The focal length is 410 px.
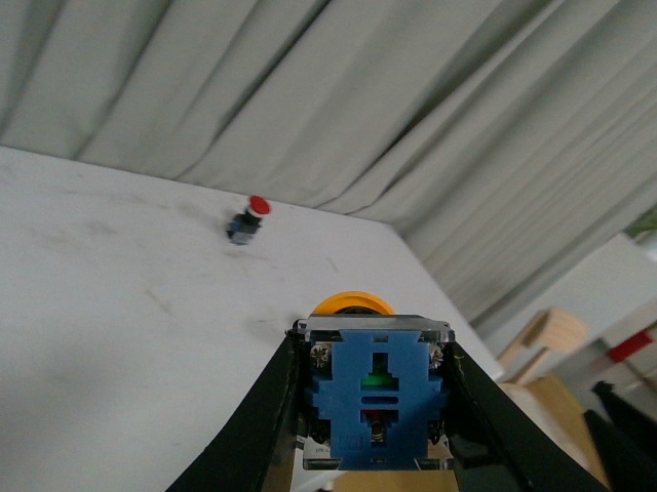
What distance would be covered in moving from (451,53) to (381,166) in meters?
0.247

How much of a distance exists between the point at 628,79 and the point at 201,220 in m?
1.037

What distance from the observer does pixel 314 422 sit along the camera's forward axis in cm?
8.7

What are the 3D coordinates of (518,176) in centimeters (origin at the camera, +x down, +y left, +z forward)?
(-19.7, -49.6, 106.6)

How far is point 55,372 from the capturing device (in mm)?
344

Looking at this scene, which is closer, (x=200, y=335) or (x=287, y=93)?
(x=200, y=335)

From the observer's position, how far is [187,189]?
650 mm

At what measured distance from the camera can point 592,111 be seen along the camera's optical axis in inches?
38.59

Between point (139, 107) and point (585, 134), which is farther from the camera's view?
point (585, 134)

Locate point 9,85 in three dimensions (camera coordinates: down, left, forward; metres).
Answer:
(-0.172, 0.329, 0.418)

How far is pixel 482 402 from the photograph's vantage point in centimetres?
7.5

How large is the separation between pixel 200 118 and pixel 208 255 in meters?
0.187

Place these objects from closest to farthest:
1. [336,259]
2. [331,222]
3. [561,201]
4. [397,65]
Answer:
[397,65] < [336,259] < [331,222] < [561,201]

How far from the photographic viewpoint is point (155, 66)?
17.83 inches

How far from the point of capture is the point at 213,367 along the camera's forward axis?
45.0cm

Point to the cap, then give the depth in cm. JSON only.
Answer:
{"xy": [352, 303], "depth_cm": 12.2}

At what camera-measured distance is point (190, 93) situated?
49.7 centimetres

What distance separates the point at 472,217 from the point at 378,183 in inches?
14.99
